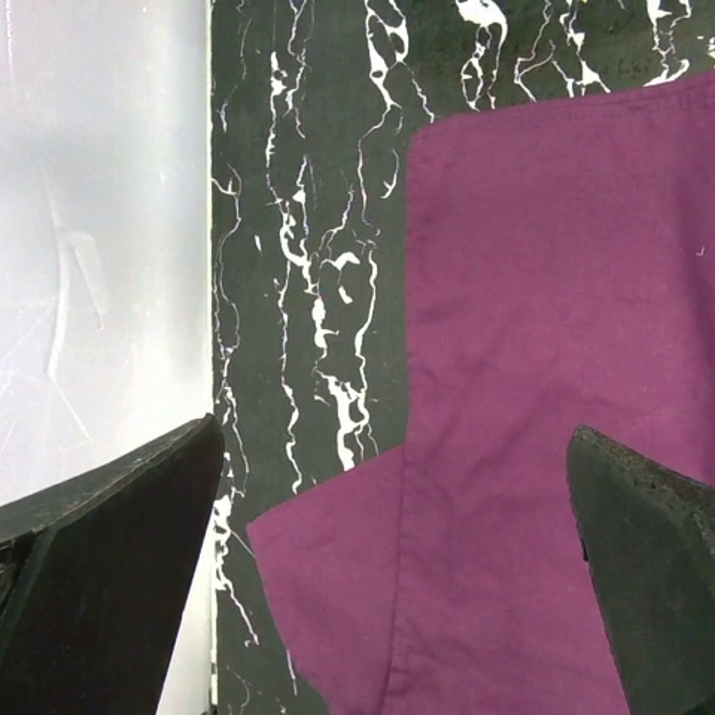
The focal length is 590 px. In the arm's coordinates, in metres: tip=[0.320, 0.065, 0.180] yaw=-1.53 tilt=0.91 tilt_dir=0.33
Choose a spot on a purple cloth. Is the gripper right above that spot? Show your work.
Purple cloth: pixel (648, 267)
Where the gripper would land: (506, 394)
Error right in the image: about 0.069 m
Error up in the image: about 0.062 m
Image right, in the arm's axes = (cos(yaw), sin(yaw)) = (cos(-1.53), sin(-1.53)) = (0.041, -0.999)
Image up, in the arm's axes = (-sin(yaw), cos(yaw)) = (0.999, 0.041)
Move = error right * image right + error up * image up = 0.069 * (0.041, -0.999) + 0.062 * (0.999, 0.041) = (0.065, -0.066) m
Goal = tip + move = (0.320, 0.065) + (0.065, -0.066) = (0.385, -0.001) m
Length of the move = sqrt(0.065^2 + (-0.066)^2) = 0.093 m
Lined up (within 0.02 m)? 0.093 >= 0.02, so no
